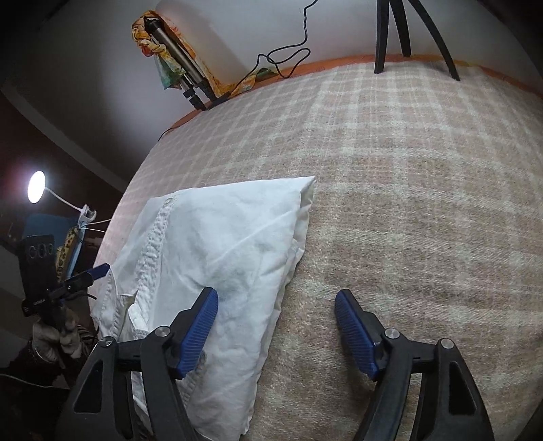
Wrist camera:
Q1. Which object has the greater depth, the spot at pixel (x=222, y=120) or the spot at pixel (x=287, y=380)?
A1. I'd go with the spot at pixel (x=222, y=120).

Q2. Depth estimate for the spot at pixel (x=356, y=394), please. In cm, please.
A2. About 8.4 cm from the camera.

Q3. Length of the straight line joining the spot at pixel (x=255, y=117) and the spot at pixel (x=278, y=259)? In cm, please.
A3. 23.7 cm

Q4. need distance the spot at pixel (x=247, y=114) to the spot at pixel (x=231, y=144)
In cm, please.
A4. 7.4 cm

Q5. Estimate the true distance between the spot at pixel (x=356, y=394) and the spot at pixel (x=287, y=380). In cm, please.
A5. Just about 4.2 cm.

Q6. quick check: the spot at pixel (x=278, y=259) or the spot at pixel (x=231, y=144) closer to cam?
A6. Pretty sure it's the spot at pixel (x=278, y=259).

